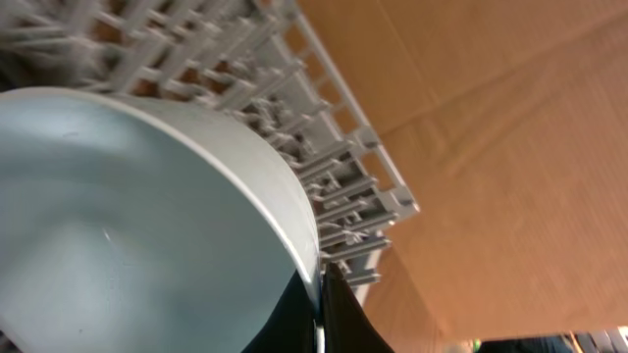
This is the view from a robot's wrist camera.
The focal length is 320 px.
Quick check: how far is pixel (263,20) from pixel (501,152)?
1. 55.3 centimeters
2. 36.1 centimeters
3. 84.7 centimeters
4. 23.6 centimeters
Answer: 2. 36.1 centimeters
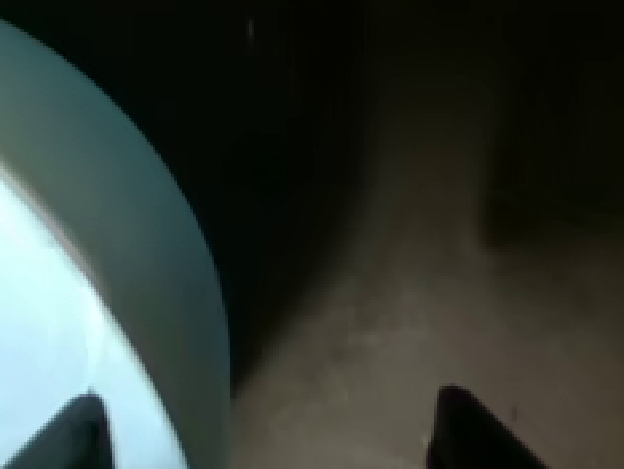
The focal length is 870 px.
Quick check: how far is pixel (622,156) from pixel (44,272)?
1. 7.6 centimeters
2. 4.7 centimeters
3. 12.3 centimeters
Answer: 1. 7.6 centimeters
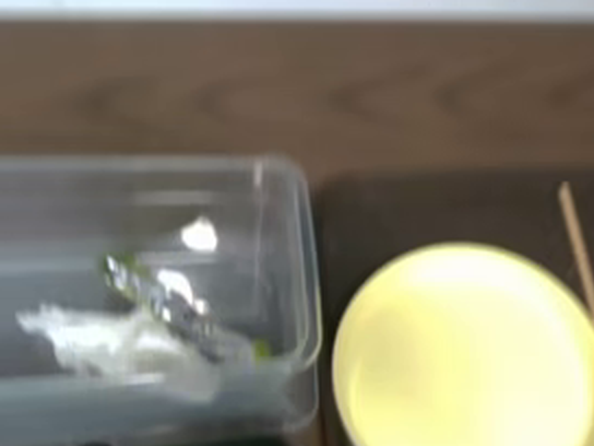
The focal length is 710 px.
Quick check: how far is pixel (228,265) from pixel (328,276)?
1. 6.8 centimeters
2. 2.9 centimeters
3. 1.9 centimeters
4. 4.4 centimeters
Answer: 1. 6.8 centimeters
